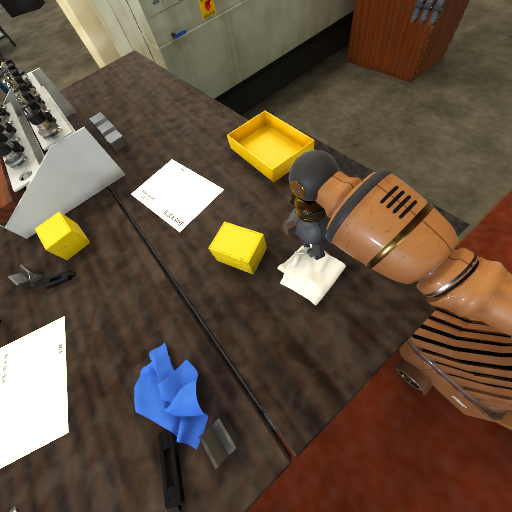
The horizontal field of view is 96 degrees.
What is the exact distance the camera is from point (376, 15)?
2042mm

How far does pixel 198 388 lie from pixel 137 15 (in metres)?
2.186

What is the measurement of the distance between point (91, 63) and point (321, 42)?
142.01 inches

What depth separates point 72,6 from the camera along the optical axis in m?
2.545

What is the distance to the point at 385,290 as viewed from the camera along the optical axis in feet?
1.818

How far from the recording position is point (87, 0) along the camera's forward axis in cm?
258.3

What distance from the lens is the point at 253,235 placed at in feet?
1.961

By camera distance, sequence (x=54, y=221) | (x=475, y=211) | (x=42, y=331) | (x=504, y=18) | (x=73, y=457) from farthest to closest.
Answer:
(x=504, y=18), (x=475, y=211), (x=54, y=221), (x=42, y=331), (x=73, y=457)

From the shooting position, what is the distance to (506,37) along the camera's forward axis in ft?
7.328

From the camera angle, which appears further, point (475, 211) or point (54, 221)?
point (475, 211)

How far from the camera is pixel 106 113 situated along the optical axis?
1.165 meters

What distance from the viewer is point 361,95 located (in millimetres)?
2198

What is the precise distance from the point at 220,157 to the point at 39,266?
72.3cm

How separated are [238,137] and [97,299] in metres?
0.726

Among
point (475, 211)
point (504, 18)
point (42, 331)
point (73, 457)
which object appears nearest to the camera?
point (73, 457)

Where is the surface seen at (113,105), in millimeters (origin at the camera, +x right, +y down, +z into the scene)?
(-735, -776, 1191)

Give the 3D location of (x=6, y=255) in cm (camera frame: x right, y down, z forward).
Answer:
(-88.8, -0.2, 82.2)

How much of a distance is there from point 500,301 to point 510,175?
205.1 cm

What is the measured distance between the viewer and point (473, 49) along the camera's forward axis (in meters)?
2.234

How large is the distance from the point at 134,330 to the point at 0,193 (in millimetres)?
702

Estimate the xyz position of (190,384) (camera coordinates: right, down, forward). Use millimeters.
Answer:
(-142, 278, 500)

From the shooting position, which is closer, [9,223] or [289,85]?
[9,223]
